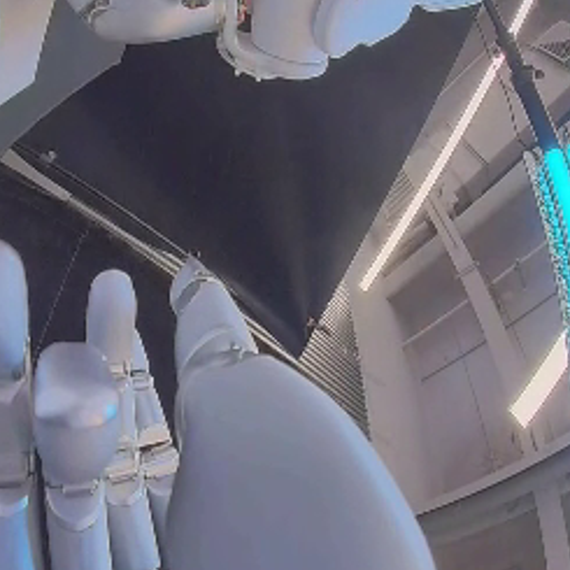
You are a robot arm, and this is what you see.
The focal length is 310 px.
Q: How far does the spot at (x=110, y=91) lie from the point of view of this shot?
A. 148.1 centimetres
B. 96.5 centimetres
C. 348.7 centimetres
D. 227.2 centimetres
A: B
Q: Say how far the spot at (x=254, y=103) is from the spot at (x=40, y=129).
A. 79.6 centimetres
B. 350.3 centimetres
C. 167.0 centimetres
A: A
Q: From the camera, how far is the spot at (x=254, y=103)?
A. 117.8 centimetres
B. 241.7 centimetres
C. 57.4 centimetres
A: A
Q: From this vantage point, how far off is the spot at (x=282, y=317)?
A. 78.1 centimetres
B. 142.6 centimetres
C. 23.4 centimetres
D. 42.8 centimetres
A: B
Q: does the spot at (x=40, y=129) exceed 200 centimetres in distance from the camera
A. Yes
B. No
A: B
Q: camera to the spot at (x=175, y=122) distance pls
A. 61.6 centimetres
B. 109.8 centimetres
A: B
